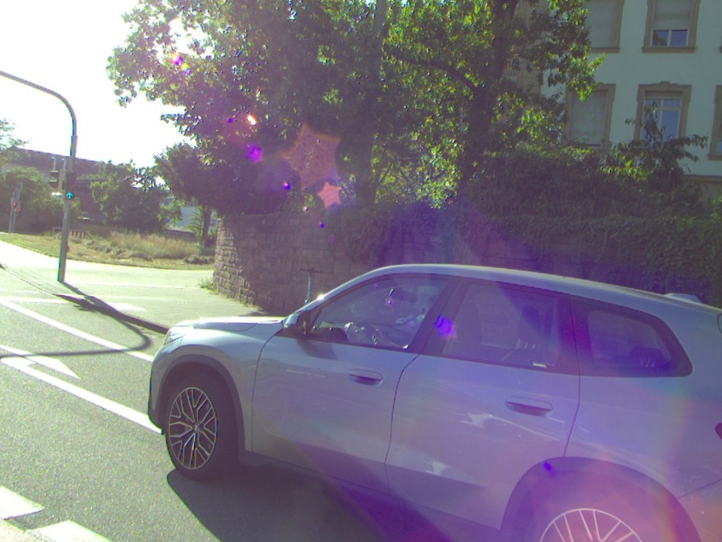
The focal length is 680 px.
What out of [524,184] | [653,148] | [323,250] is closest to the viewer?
[524,184]

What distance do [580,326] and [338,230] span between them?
11239mm

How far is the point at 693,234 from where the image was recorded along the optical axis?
9.38 m

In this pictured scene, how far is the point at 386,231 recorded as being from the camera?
43.2 feet

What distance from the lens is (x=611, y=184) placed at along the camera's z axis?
1113 cm

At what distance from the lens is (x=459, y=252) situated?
11918 millimetres

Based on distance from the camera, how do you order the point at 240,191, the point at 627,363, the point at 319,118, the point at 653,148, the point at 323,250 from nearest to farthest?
the point at 627,363
the point at 653,148
the point at 323,250
the point at 319,118
the point at 240,191

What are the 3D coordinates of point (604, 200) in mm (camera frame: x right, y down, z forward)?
(3924, -1096, 11009)

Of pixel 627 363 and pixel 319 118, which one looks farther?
pixel 319 118

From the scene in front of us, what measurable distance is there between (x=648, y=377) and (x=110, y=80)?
47.2 ft

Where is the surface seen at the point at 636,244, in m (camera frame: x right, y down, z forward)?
(3.96, -0.37, 9.85)

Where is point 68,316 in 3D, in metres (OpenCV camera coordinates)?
(-5.52, 0.83, 12.84)

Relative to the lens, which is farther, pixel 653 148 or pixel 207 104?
pixel 207 104

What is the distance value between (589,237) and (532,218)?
3.48 ft

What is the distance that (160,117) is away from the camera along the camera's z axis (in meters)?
19.1

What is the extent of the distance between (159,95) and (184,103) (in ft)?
8.27

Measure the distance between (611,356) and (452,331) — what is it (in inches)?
33.3

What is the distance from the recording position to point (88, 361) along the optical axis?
862cm

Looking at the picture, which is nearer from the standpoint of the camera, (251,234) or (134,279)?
(251,234)

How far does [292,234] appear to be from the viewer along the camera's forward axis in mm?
16228

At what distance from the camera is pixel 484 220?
38.1 ft

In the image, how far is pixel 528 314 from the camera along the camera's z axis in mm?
4461

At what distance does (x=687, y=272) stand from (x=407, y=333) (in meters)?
5.61
